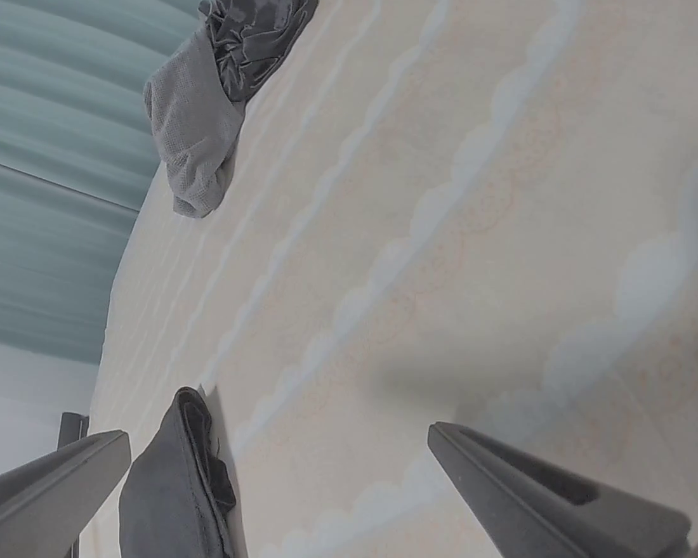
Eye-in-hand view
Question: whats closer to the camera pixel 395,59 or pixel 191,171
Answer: pixel 395,59

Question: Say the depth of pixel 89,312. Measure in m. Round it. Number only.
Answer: 1.77

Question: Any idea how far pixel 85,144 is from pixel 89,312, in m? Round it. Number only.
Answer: 1.23

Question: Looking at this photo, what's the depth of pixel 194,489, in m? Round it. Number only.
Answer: 0.18

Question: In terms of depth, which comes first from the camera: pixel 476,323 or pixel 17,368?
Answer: pixel 476,323

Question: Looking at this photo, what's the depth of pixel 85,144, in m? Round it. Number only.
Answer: 1.12

